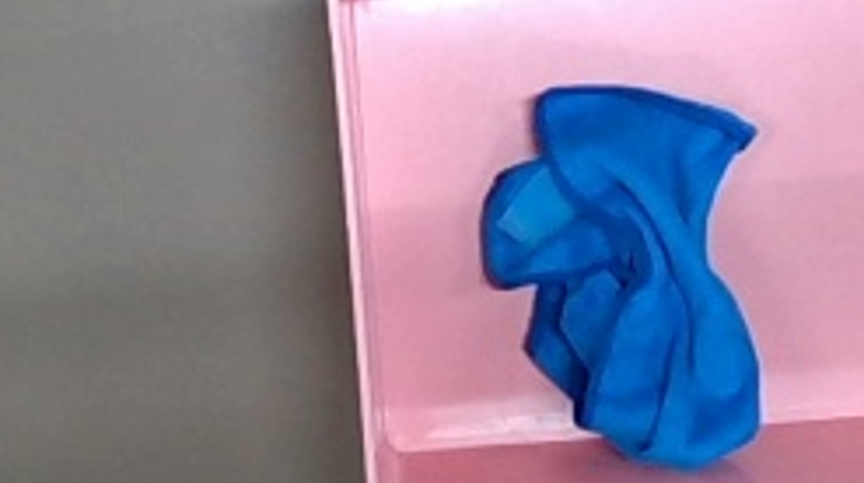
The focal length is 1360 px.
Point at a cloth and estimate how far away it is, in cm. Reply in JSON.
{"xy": [599, 222], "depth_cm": 60.0}
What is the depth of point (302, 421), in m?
0.645
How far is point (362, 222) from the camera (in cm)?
57.1
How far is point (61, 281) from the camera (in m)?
0.634
